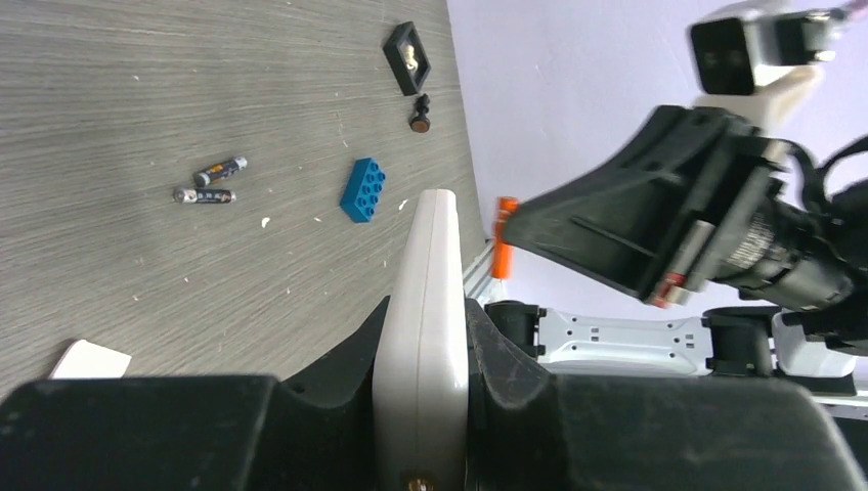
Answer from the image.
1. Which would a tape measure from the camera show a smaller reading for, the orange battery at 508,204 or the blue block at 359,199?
the orange battery
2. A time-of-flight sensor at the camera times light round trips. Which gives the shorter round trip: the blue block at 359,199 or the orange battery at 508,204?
the orange battery
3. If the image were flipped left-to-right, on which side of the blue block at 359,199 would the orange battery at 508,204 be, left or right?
left
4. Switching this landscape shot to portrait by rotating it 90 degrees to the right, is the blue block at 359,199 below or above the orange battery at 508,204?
above
